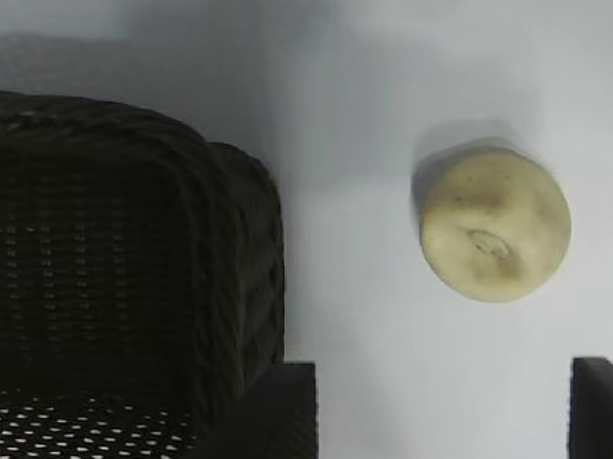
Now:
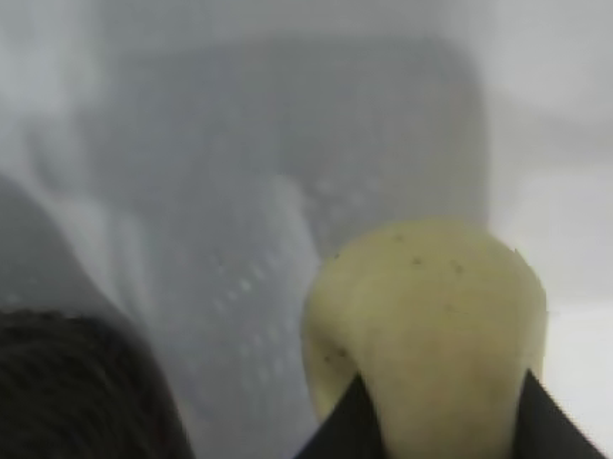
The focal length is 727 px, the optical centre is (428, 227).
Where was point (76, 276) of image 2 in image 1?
[242, 131]
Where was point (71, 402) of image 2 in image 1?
[254, 183]
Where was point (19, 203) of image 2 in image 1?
[217, 80]
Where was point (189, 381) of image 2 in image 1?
[299, 207]
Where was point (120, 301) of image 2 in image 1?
[267, 150]
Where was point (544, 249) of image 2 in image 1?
[535, 141]
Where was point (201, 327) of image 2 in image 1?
[317, 172]
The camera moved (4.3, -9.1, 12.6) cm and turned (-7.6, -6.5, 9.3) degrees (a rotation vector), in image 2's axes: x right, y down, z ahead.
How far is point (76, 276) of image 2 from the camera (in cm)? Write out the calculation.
In image 1: (242, 131)
Lens distortion: small
Corrected for the turn = (242, 131) rotated by (7.6, 6.5, -9.3) degrees = (303, 59)
Parallax in x = 303 − 76 = 227 px
Pixels from centre = 303 − 428 = -125 px
Depth = (focal length × move right − pixels from centre × move ahead) / parallax = (727 × 4.3 − (-125) × 12.6) / 227 = (3126.1 − (-1575)) / 227 = 4701.1 / 227 = 20.7 cm
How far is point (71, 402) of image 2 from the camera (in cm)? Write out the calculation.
In image 1: (254, 183)
Lens distortion: small
Corrected for the turn = (254, 183) rotated by (7.6, 6.5, -9.3) degrees = (325, 109)
Parallax in y = 109 − 402 = -293 px
Pixels from centre = 109 − 227 = -118 px
Depth = (focal length × move down − pixels from centre × move ahead) / parallax = (727 × (-9.1) − (-118) × 12.6) / (-293) = (-6615.7 − (-1486.8)) / (-293) = -5128.9 / (-293) = 17.5 cm
